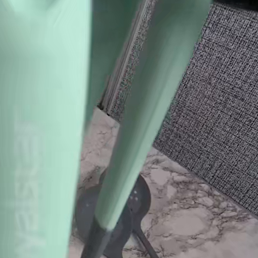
So how far away from us is the mint handle at <27, 174> in this picture? Answer in mm. Digits only.
Answer: 49
So how far away from us is the point at <222, 134> in this picture? Answer in mm. Digits only.
Answer: 820
So how far away from us is the point at <240, 74> in this picture? Answer in mm. Digits only.
Answer: 778
So how far away from us is the point at <203, 19> in this picture? Answer in mm. Digits only.
Answer: 109
